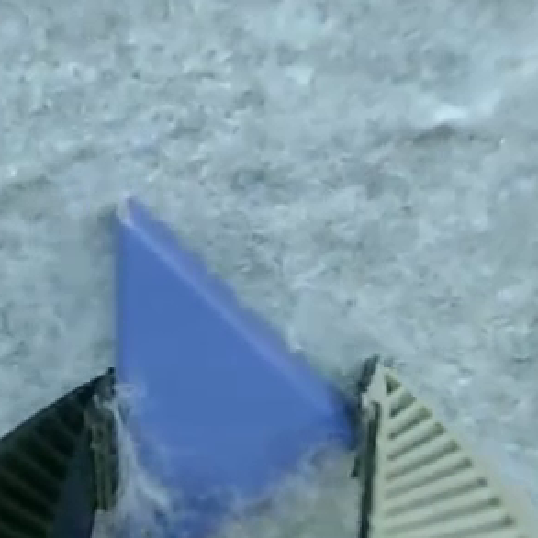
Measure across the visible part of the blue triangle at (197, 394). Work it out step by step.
Real size: about 3.2 cm
Endpoints: (114, 394), (342, 394)
Apparent size = 342 - 114 = 228 px
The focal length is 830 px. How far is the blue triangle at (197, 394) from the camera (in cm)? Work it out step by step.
Depth = focal length * real size / apparent size = 830 * 3.2 / 228 = 11.6 cm
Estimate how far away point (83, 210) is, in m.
0.107
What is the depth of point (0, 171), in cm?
10.4
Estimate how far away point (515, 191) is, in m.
0.107
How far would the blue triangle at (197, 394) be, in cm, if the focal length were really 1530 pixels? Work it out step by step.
Depth = focal length * real size / apparent size = 1530 * 3.2 / 228 = 21.5 cm
